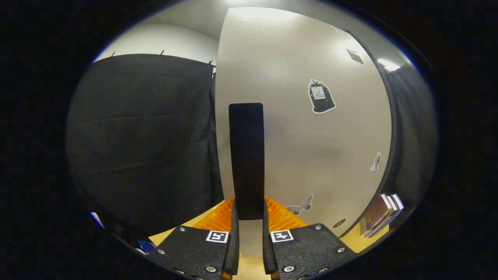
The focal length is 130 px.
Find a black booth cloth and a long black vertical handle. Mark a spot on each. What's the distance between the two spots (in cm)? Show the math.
Black booth cloth: at (160, 177), depth ≈ 73.2 cm
Long black vertical handle: at (244, 112), depth ≈ 10.3 cm
Difference in the image plane ≈ 74.2 cm
Depth difference = 73.2 - 10.3 = 62.9 cm
Total distance = √(difference in the image plane² + depth difference²) = √(74.2² + 62.9²) = 97.3 cm
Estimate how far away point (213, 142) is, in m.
1.19
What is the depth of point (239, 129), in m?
0.10
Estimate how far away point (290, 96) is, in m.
0.14
